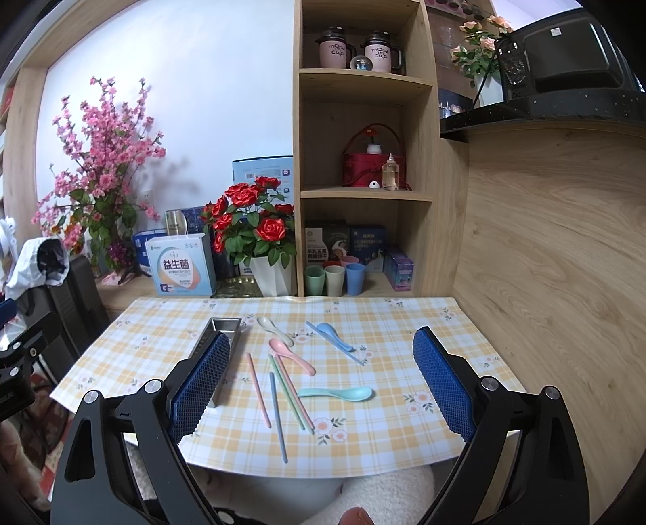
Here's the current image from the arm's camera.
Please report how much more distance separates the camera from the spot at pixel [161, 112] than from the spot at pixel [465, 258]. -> 6 inches.
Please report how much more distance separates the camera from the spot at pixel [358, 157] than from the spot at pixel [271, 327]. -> 7 inches.
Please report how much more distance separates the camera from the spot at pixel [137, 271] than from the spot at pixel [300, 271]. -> 11 inches.
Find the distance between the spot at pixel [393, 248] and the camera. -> 41 inches.
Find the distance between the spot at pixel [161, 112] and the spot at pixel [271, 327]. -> 45 inches.
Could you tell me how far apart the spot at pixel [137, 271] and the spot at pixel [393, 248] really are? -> 51 inches.
